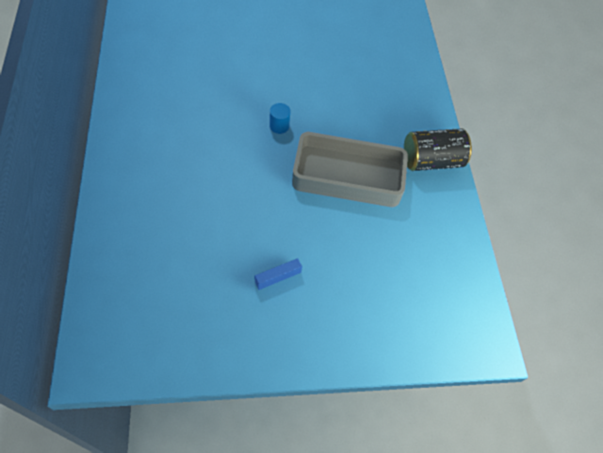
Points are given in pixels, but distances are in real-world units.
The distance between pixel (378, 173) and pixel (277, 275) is 11.6 inches.
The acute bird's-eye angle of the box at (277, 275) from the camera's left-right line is 26°.
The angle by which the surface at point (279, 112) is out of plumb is 89°.
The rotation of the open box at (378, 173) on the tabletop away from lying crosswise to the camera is 9°.
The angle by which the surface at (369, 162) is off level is 1°.
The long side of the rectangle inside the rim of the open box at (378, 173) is 7.5 inches.
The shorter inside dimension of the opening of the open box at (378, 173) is 3.7 inches.
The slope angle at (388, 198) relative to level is 89°.
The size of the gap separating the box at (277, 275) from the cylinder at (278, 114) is 11.3 inches.
